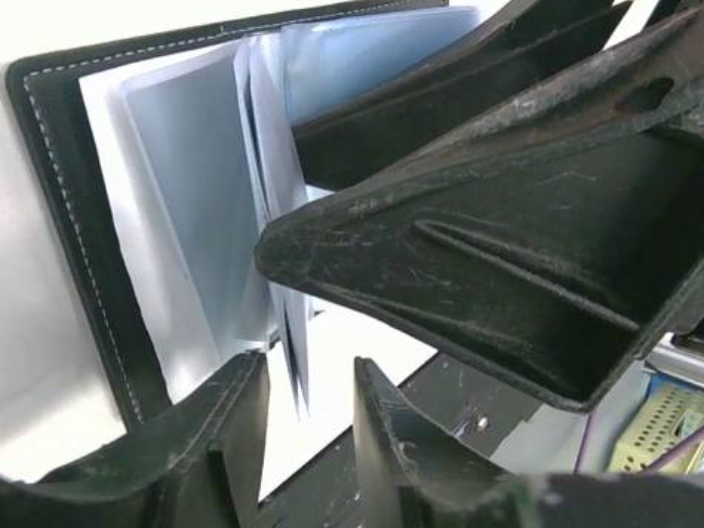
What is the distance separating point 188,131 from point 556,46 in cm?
10.5

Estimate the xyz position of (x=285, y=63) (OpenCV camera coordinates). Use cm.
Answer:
(-2.0, -5.8, 17.2)

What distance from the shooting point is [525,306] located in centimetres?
13.5

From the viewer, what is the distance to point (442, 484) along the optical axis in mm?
68

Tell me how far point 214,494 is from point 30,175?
92mm

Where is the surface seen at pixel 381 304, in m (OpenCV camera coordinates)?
(0.006, 0.010, 0.137)

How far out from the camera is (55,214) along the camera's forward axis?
13.5 cm

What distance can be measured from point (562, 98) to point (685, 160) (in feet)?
0.088

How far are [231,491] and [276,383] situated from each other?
0.128 metres

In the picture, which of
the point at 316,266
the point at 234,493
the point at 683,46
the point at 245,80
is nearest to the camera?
the point at 234,493

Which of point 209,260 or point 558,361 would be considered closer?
point 558,361

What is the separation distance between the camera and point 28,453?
14.8cm

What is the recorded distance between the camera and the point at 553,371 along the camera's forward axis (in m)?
0.135

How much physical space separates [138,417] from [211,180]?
0.244 ft

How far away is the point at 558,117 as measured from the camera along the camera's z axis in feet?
0.392

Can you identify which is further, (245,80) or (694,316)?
(245,80)

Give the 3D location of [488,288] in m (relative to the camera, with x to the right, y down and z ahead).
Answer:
(0.031, 0.006, 0.134)

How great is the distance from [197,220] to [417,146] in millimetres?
71

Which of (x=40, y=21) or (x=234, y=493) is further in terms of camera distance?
(x=40, y=21)

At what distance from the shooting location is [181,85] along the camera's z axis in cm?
14.8

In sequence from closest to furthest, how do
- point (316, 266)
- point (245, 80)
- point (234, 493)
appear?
point (234, 493)
point (316, 266)
point (245, 80)

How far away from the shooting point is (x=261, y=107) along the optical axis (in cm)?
16.1

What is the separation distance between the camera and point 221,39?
0.155m
